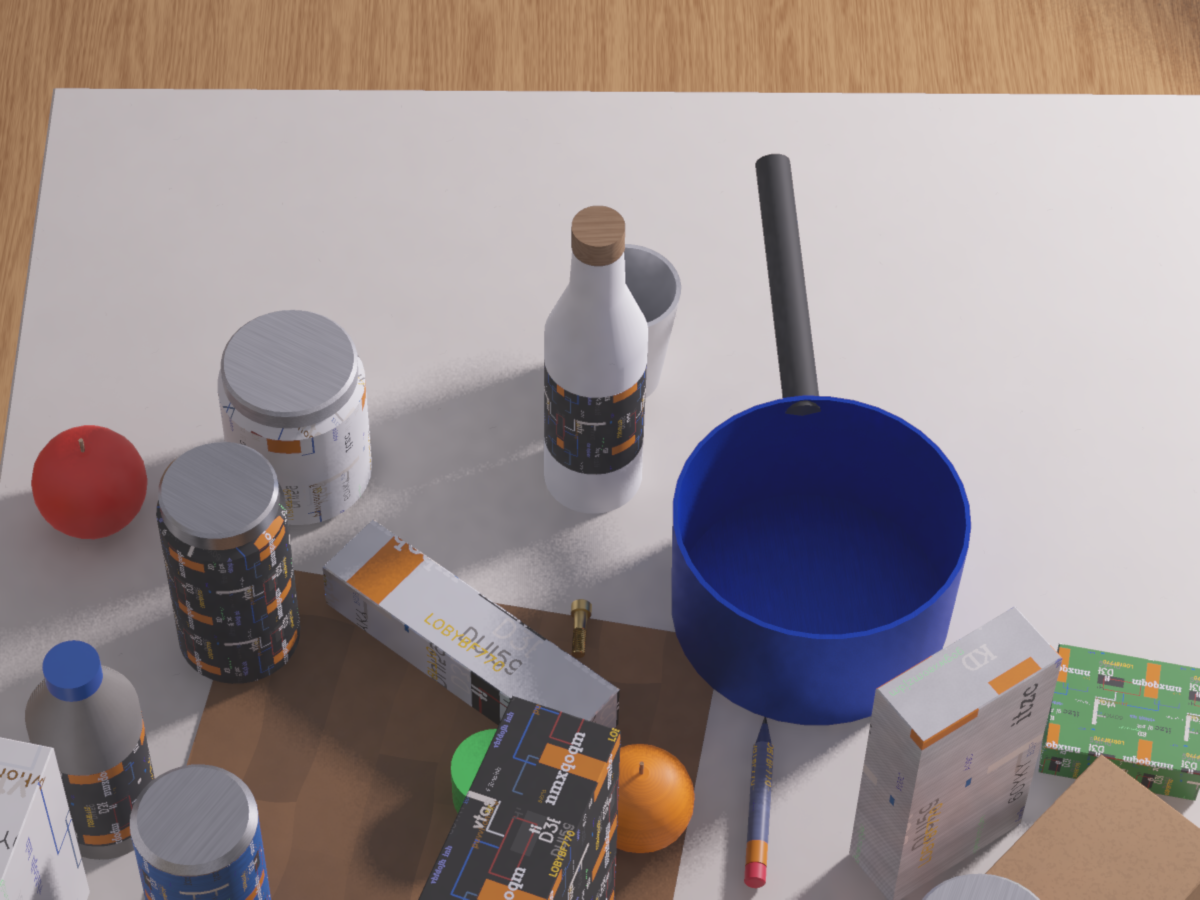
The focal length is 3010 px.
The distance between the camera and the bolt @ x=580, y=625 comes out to 5.8 ft.
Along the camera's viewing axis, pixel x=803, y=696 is 5.6 ft out.
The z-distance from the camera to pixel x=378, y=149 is 6.6 ft.
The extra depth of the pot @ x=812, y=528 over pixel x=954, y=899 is 1.0 ft.
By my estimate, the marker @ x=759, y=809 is 5.5 ft from the camera.
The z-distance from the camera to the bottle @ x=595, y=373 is 5.6 ft.
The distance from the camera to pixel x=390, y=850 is 5.5 ft.
